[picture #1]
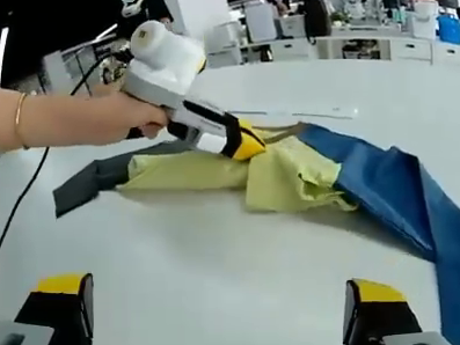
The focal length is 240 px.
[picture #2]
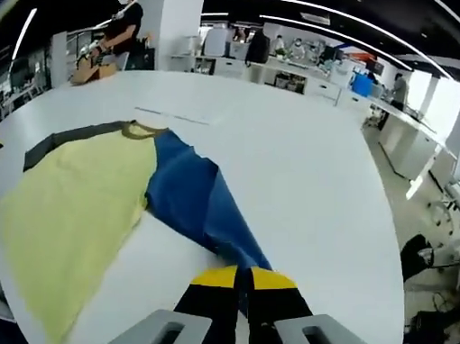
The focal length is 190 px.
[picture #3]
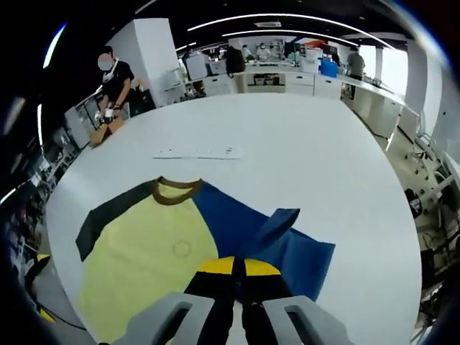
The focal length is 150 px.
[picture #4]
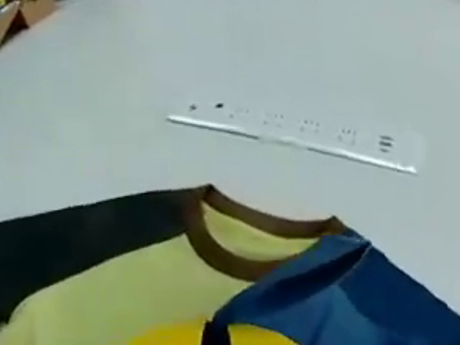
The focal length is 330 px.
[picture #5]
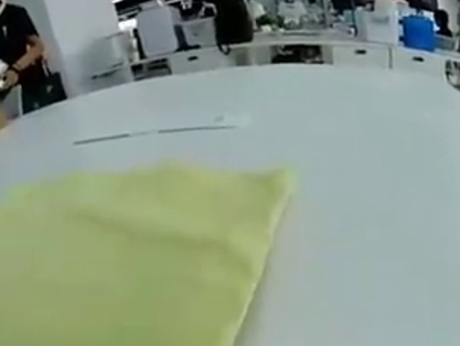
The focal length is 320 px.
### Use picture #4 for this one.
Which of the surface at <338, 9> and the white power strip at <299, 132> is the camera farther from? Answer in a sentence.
Of the surface at <338, 9> and the white power strip at <299, 132>, the one farther from the camera is the surface at <338, 9>.

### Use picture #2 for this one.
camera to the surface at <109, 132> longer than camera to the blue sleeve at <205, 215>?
yep

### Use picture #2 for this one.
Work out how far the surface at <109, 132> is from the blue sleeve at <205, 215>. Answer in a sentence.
A string stretched from the surface at <109, 132> to the blue sleeve at <205, 215> would measure 13.7 inches.

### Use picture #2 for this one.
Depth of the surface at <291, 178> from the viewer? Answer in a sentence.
From the lens, the surface at <291, 178> is about 13.2 inches away.

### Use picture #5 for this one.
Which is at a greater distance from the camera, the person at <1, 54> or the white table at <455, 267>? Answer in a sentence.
Between the person at <1, 54> and the white table at <455, 267>, the more distant from the lens is the person.

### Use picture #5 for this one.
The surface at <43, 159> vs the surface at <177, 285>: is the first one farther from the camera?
yep

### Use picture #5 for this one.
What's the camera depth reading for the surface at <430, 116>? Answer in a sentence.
The distance from the camera to the surface at <430, 116> is 16.6 inches.

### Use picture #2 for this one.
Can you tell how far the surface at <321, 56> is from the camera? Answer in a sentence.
The range from the camera to the surface at <321, 56> is 171.8 inches.

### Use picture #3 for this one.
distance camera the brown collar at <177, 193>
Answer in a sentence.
Seen from the camera, the brown collar at <177, 193> lies at a depth of 12.0 inches.

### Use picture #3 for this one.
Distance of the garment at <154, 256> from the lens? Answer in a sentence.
The depth of the garment at <154, 256> is 8.6 inches.

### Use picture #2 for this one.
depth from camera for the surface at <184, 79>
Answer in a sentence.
The surface at <184, 79> has a depth from the camera of 35.2 inches.

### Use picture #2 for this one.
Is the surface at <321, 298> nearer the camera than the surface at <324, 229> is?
yep

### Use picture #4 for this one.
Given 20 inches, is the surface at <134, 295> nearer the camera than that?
yep

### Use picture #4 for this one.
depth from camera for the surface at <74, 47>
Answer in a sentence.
The z-distance from the camera to the surface at <74, 47> is 25.8 inches.

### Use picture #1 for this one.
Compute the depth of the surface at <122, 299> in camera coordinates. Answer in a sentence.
The distance between the camera and the surface at <122, 299> comes out to 7.0 inches.

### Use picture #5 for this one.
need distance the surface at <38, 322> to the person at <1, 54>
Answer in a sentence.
Between the surface at <38, 322> and the person at <1, 54>, the distance is 62.5 inches.

